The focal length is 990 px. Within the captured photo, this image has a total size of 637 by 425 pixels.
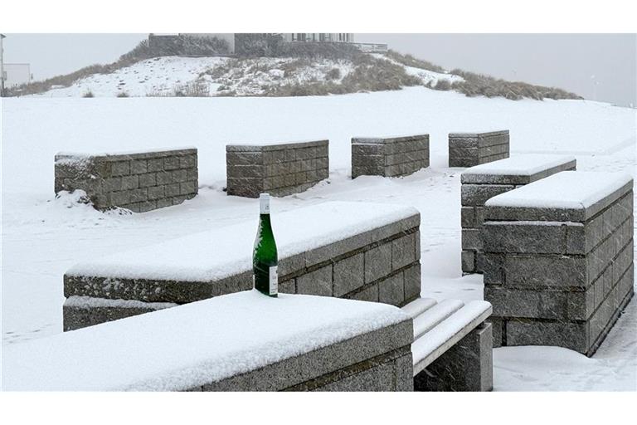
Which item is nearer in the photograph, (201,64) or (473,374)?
(473,374)

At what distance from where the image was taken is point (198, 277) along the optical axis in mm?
4781

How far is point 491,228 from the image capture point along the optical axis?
7.36 meters

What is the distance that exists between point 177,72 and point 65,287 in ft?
169

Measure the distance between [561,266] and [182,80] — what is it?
47990 mm

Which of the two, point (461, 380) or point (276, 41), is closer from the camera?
point (461, 380)

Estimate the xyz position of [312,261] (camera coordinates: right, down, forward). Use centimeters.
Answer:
(-4, 28, 559)

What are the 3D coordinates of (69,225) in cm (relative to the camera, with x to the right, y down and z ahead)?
(-362, 19, 1430)

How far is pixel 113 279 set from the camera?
16.4 ft

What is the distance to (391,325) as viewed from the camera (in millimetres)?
4062

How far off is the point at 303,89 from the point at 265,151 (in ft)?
90.5

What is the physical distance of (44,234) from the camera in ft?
44.7

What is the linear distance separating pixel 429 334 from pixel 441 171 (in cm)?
1829

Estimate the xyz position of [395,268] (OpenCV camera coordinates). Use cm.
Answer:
(52, 38, 671)

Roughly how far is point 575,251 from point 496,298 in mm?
685

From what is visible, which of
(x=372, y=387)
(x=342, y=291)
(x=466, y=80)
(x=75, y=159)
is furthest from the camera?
(x=466, y=80)

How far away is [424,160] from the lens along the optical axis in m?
23.7

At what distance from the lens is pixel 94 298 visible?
16.6 feet

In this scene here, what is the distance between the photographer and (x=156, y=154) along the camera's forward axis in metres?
15.9

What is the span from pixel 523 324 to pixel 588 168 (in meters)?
18.5

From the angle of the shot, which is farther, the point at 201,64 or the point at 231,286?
the point at 201,64

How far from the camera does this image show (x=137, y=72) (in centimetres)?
5550

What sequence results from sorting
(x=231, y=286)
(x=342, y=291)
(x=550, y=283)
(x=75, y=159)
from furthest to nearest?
(x=75, y=159) > (x=550, y=283) > (x=342, y=291) > (x=231, y=286)
